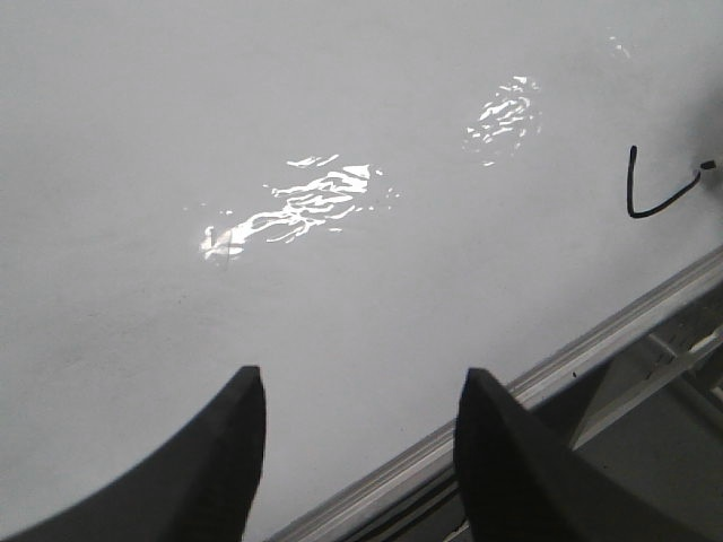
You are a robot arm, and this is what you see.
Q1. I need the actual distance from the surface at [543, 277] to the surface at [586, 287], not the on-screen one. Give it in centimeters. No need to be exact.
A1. 3 centimeters

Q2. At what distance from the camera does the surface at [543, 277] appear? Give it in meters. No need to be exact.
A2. 0.30 meters

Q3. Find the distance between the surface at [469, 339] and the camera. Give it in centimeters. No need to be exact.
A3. 28 centimeters

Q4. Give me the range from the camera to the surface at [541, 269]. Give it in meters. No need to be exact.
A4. 0.29 meters

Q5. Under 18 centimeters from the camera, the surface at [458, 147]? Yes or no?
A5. No

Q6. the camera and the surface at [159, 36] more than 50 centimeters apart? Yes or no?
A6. No

